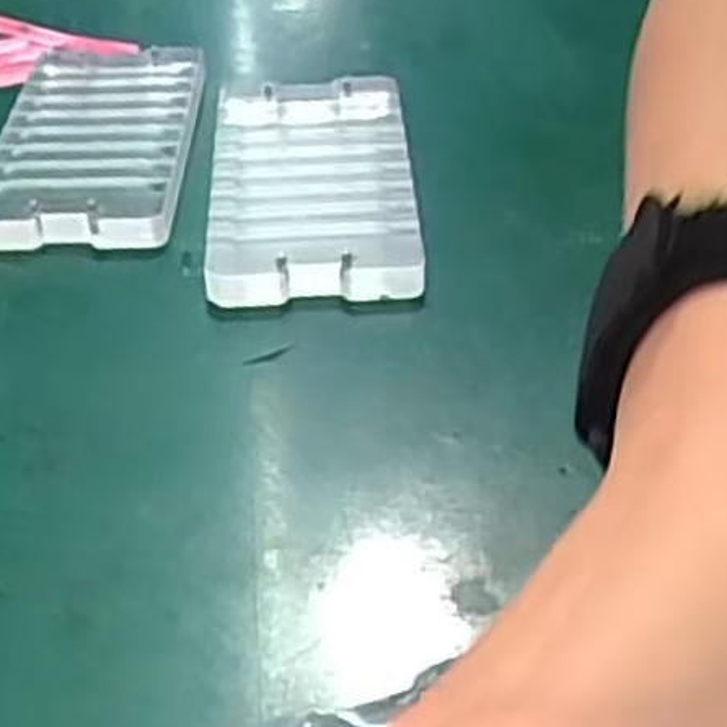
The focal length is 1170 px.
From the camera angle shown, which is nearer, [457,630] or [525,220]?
[457,630]

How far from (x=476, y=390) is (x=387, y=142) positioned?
113 millimetres

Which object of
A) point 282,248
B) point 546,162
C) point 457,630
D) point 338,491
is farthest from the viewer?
point 546,162

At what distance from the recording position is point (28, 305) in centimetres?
36.3

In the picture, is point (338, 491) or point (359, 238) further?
point (359, 238)

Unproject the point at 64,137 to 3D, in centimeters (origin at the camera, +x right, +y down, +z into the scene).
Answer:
(-10.8, -8.2, 41.7)

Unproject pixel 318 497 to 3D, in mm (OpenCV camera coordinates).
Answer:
(-12, 34, 302)

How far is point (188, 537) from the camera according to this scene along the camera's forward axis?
0.960ft

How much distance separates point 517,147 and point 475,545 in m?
0.175

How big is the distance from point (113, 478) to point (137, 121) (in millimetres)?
167

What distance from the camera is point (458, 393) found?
329mm

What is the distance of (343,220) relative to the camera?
0.375m

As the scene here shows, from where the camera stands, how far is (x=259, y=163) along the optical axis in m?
0.399

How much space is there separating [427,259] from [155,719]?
16.7cm

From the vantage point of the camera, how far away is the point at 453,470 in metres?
0.309

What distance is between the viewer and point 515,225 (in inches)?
15.09

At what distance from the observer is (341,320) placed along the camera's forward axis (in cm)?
35.4

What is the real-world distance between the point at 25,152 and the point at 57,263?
2.20 inches

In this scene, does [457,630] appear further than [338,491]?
No

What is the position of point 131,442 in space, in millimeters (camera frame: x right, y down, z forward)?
(-63, 21, 315)

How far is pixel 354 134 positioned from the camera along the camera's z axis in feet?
1.340

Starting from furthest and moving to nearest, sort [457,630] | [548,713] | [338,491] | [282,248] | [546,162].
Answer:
[546,162] → [282,248] → [338,491] → [457,630] → [548,713]

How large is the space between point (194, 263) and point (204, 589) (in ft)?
0.424
